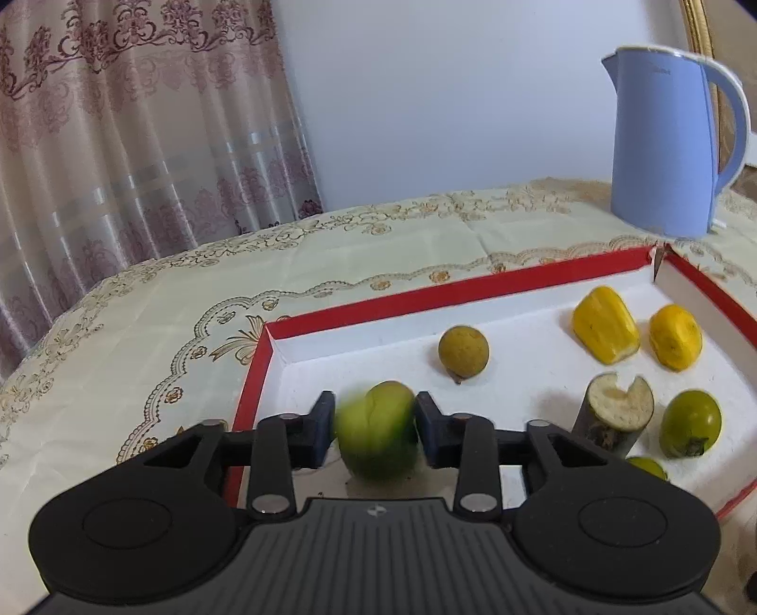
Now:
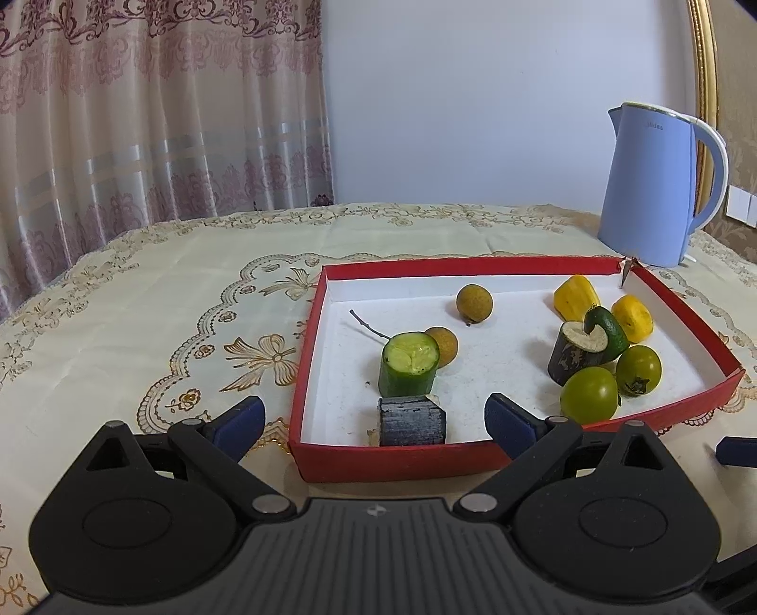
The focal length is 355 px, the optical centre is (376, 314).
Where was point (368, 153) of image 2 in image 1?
[348, 149]
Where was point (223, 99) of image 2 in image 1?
[181, 121]
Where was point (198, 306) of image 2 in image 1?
[148, 381]
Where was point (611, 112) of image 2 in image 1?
[604, 62]
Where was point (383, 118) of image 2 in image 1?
[357, 109]
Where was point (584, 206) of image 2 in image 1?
[589, 175]
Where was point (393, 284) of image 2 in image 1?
[356, 333]
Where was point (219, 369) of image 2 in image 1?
hidden
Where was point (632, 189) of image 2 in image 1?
[645, 151]
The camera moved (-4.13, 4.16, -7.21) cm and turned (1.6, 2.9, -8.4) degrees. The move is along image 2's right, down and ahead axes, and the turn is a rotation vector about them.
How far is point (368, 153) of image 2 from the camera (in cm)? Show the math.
Same point in image 1: (348, 149)
Lens distortion: too large to triangulate
Estimated depth ≈ 117.2 cm
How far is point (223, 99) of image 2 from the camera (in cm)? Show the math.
Same point in image 1: (181, 121)
Lens distortion: too large to triangulate
Estimated depth ≈ 78.2 cm
